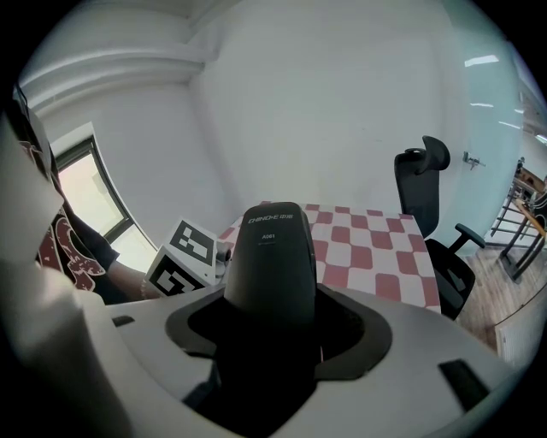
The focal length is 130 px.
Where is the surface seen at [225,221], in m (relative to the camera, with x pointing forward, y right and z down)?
(1.692, -0.688, 0.022)

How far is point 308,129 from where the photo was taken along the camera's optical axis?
2.769 feet

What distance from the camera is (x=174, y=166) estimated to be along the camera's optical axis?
100.9 cm

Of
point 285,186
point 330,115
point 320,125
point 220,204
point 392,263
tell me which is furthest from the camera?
point 220,204

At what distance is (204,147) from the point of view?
126.1 centimetres

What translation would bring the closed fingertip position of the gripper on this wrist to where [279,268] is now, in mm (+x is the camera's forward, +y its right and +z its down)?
(-23, 10, -21)

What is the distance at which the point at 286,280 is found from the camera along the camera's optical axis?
0.078m

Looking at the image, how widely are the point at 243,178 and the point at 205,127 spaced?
0.716 metres

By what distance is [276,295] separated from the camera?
7.2 cm

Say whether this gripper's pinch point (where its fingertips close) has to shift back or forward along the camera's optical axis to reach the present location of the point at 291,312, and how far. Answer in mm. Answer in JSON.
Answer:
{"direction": "back", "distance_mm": 40}

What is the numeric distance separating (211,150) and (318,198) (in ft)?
4.214

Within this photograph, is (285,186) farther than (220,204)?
No

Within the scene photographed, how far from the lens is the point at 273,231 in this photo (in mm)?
100

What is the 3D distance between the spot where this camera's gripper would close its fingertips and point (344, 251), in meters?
0.347

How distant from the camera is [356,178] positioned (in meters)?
0.916

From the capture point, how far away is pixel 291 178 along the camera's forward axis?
1151 millimetres

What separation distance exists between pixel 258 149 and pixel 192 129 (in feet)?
2.628

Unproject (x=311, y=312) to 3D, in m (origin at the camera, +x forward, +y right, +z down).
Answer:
(0.066, 0.021, 0.055)

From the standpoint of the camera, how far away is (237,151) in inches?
46.71

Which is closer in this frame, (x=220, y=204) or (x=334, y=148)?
(x=334, y=148)

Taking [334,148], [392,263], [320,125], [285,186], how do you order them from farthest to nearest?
[285,186] → [334,148] → [320,125] → [392,263]

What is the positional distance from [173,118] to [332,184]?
164.4 cm

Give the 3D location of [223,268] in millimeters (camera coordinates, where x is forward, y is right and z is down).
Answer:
(160, -70, 64)

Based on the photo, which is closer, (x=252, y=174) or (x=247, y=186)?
(x=252, y=174)

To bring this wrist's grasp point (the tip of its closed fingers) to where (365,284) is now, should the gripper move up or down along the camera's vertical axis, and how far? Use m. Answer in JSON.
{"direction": "down", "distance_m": 0.110}

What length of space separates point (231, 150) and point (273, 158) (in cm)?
48.3

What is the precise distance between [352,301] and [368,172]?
1118mm
